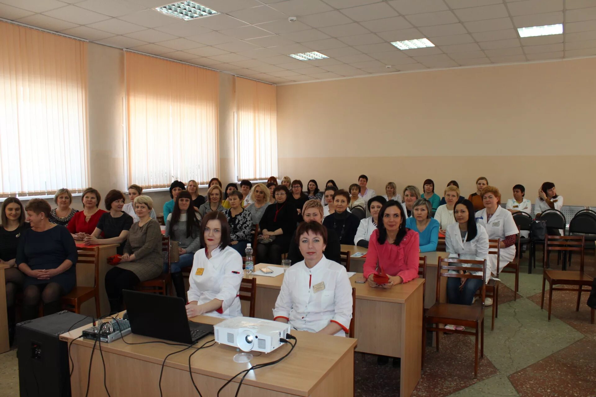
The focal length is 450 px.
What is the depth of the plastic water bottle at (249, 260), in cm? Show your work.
Opposite edges: (249, 243), (249, 274)
Actual size ≈ 27.0 cm
Size in pixels = 274 - 243 = 31 px
Distance from the camera = focal length · actual size / size in pixels = 450 · 27.0 / 31 = 391.9 cm
